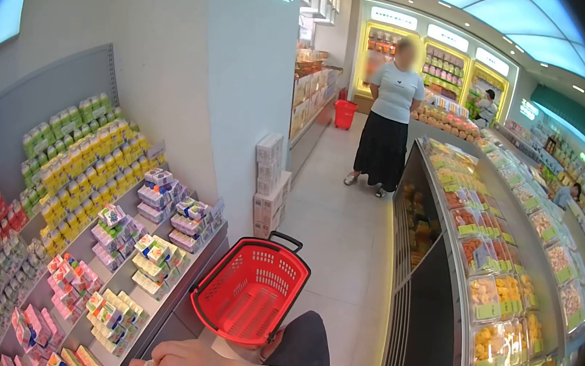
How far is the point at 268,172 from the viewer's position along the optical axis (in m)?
1.233

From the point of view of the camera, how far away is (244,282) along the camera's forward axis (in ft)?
3.659

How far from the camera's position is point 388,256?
1.530m

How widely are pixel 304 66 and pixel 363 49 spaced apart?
4100mm

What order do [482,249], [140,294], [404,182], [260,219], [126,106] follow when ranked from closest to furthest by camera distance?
[482,249] < [140,294] < [126,106] < [260,219] < [404,182]

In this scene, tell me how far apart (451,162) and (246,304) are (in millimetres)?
1559

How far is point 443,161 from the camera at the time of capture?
49.64 inches

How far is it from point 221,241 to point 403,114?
1742 millimetres

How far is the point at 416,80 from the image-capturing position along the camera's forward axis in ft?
5.423

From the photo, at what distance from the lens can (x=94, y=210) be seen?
0.581 metres

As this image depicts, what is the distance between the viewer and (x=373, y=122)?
1.901 m

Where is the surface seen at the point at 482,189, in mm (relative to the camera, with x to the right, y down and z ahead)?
(1173, 15, 1008)

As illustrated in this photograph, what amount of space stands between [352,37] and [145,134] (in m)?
5.310

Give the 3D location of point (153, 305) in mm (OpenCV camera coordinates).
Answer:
(-490, 427, 588)

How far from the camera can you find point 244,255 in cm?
101.4

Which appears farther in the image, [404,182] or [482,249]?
[404,182]

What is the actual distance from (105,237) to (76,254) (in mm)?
234

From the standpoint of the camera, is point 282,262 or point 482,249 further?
point 282,262

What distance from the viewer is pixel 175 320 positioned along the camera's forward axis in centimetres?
67.5

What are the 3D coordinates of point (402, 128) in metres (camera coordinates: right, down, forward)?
(0.985, -0.499, 1.789)

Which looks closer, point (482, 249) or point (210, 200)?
point (482, 249)

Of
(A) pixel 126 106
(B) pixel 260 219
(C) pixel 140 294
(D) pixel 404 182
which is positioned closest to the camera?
(C) pixel 140 294

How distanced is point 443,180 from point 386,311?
86.1 centimetres
